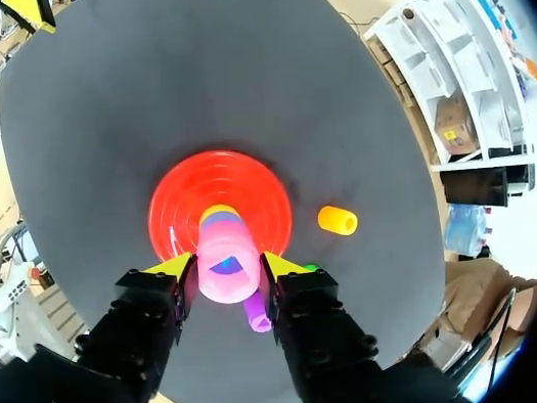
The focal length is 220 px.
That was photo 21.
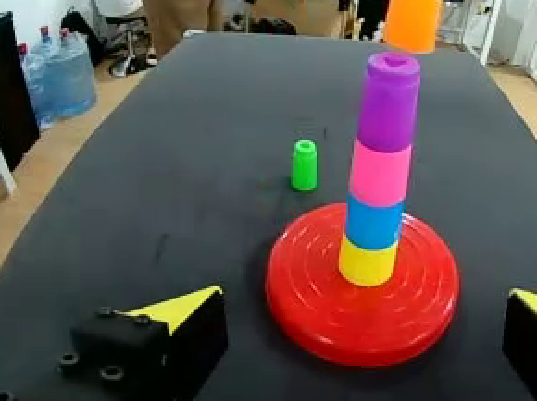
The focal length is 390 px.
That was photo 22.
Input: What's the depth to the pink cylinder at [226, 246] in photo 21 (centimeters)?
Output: about 10.3 cm
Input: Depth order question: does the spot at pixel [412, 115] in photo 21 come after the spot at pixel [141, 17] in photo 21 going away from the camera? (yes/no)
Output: yes
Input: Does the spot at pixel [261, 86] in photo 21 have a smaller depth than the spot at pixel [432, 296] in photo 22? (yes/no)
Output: yes
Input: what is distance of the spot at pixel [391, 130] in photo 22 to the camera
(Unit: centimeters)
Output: about 22.1 cm
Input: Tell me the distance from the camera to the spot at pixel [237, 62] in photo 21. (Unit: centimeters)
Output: about 24.6 cm
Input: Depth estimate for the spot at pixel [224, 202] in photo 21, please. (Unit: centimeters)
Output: about 23.3 cm
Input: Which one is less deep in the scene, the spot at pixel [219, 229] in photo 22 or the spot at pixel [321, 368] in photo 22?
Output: the spot at pixel [321, 368] in photo 22
